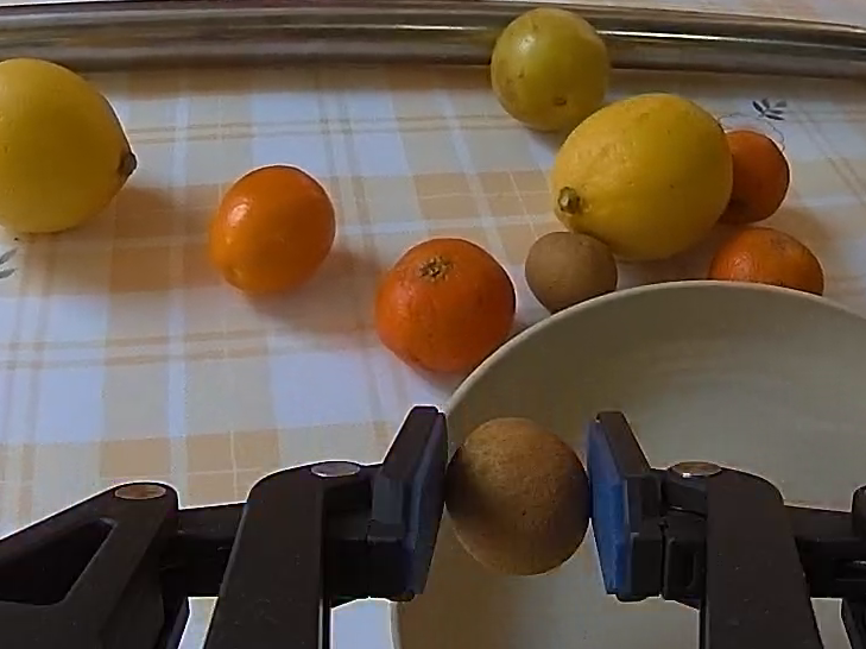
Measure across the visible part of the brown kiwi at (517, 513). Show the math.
Real size: about 2.5 cm
Endpoints: (517, 418), (517, 574)
Size in the image = 574 - 418 = 156 px
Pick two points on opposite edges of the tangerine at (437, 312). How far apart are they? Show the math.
Real size: about 3.8 cm
Endpoints: (396, 354), (493, 257)
Size in the image = sqrt((493 - 396)^2 + (354 - 257)^2) = 137 px
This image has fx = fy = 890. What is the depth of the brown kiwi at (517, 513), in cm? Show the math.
Depth = focal length * real size / size in the image = 890 * 2.5 / 156 = 14.3 cm
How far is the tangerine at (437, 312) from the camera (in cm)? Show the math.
Depth = focal length * real size / size in the image = 890 * 3.8 / 137 = 24.7 cm
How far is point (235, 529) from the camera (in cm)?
9.4
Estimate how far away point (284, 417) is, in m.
0.235
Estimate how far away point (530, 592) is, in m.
0.202
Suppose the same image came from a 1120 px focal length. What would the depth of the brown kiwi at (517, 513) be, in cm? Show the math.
Depth = focal length * real size / size in the image = 1120 * 2.5 / 156 = 17.9 cm
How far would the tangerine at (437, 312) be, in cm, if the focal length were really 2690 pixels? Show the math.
Depth = focal length * real size / size in the image = 2690 * 3.8 / 137 = 74.6 cm
